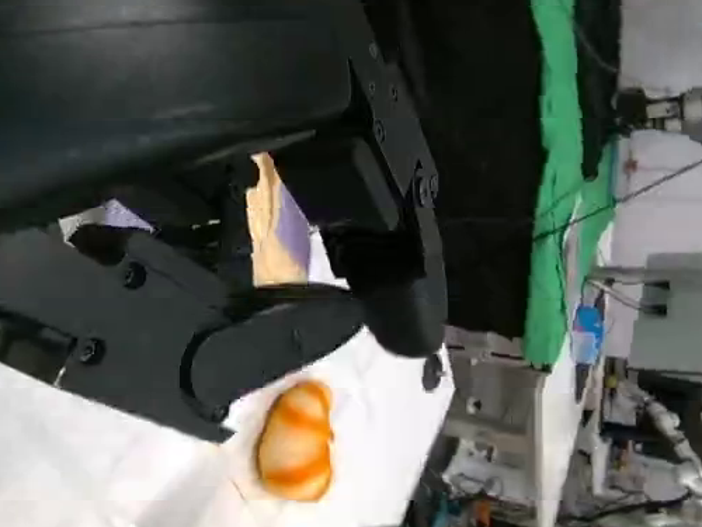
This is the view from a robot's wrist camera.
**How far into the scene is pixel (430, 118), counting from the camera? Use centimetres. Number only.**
93.6

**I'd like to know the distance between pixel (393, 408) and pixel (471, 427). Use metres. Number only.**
0.859

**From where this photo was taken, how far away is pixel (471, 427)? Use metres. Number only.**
1.445

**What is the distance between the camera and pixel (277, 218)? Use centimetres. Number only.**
44.5

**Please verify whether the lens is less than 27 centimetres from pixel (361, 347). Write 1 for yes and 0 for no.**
0

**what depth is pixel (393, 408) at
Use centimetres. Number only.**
66.8

